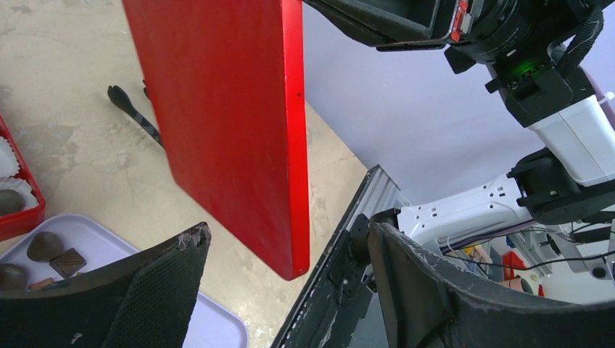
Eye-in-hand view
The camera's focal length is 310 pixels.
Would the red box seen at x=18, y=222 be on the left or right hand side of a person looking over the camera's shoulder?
left
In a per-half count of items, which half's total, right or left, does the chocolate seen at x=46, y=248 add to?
left
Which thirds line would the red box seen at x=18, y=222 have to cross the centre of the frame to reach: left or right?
right
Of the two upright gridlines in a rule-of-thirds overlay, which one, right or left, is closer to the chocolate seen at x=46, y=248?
left
